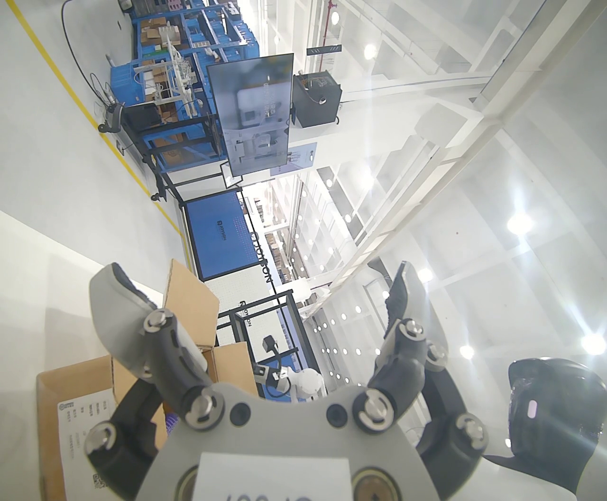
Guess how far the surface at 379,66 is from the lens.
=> 3.20 m
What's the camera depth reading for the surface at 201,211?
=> 3.81 m
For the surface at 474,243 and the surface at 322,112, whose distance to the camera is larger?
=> The surface at 474,243
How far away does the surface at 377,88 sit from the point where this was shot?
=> 2.89 m
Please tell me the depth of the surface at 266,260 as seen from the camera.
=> 3.52 m
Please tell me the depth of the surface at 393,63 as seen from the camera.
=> 3.02 m
